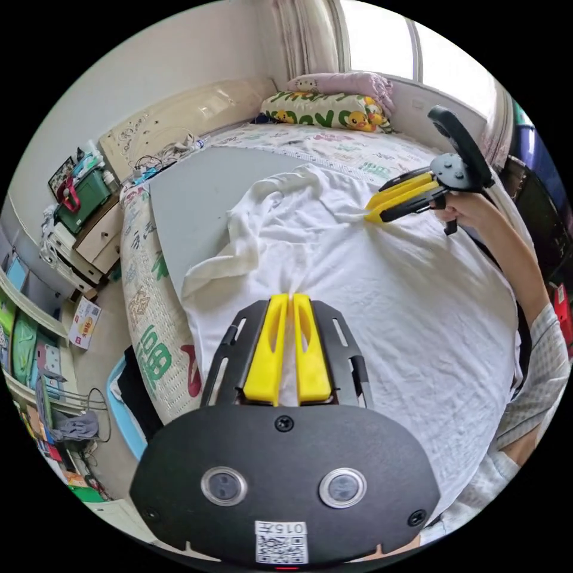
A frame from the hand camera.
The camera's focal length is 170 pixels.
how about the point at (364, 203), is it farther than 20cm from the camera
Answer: Yes.
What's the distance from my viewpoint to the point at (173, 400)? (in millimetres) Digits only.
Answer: 239
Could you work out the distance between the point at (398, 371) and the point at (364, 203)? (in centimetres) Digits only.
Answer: 43.0
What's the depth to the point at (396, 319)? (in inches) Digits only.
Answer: 9.4
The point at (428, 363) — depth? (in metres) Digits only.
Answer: 0.198
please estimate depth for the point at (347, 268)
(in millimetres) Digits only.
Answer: 312
